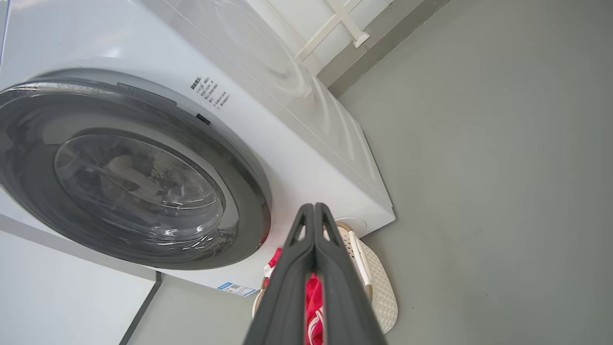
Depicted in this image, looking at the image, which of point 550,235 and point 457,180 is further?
point 457,180

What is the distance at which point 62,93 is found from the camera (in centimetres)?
28.8

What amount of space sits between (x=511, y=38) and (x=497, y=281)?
60.4cm

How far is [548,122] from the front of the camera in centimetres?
42.7

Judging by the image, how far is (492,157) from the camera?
47.9cm

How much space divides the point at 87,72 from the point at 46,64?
0.239ft

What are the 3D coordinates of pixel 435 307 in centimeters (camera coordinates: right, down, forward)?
(23.2, 22.0, 42.2)

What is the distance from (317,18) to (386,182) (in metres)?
0.877

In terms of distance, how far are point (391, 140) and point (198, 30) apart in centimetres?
58.6

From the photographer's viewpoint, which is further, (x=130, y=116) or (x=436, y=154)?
(x=436, y=154)

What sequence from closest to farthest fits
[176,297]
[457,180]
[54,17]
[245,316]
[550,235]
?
[54,17] < [550,235] < [457,180] < [245,316] < [176,297]

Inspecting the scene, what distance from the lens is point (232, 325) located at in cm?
86.4

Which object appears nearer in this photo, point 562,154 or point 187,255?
point 562,154

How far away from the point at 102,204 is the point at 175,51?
39.7cm

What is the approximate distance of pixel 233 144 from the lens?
0.362m

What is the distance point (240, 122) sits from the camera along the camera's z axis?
36.6 cm

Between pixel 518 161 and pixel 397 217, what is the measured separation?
0.257 m

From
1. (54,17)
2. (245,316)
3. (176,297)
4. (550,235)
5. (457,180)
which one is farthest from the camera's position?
(176,297)

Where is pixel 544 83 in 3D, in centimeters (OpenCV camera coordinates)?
(48.5, -21.1, 46.5)

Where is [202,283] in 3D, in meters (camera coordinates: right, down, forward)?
(-0.344, 0.318, 0.764)

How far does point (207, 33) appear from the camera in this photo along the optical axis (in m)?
0.332

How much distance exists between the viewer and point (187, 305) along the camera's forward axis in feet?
4.069

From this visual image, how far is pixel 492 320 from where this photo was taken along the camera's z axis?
352mm
